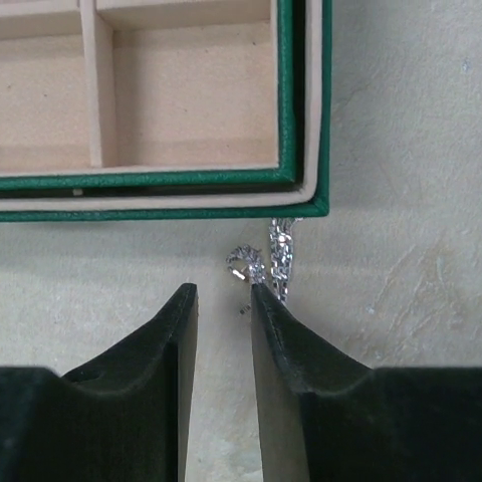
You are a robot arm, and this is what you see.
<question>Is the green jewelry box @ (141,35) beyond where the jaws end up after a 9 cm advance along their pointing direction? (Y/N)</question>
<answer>N.</answer>
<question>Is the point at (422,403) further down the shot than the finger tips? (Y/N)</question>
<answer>Y.</answer>
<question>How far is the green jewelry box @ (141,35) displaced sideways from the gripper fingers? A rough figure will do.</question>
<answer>Left 2 cm.</answer>
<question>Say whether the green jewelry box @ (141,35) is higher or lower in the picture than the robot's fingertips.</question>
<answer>Higher.</answer>
